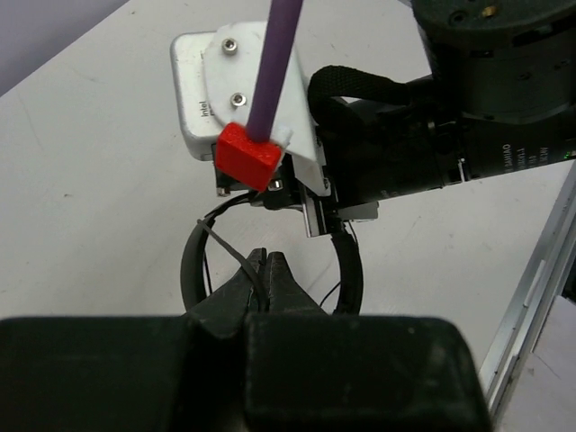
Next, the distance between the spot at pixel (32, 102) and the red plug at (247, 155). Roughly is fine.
0.51m

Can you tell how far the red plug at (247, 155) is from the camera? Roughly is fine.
0.10m

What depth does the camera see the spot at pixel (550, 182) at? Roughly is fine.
0.52m

